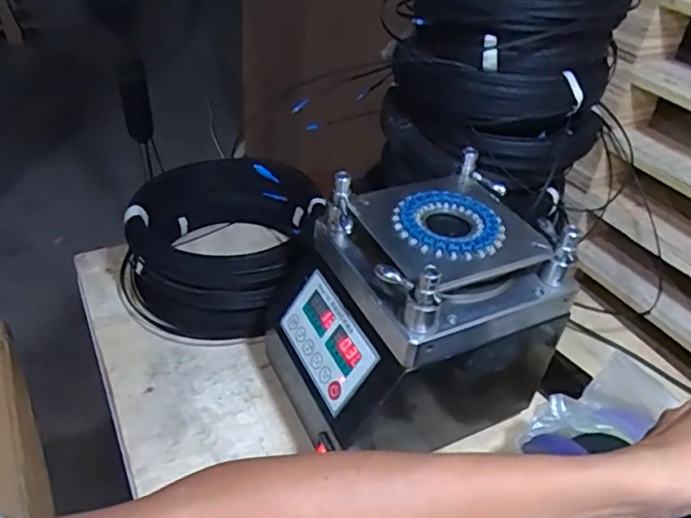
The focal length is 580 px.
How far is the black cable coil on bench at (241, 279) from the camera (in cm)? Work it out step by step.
Endpoints: (123, 213), (321, 213)
True span ≈ 30.4 cm
Span in the image = 321 - 123 = 198 px
Distance = focal length × true span / span in the image = 580 × 30.4 / 198 = 89.1 cm
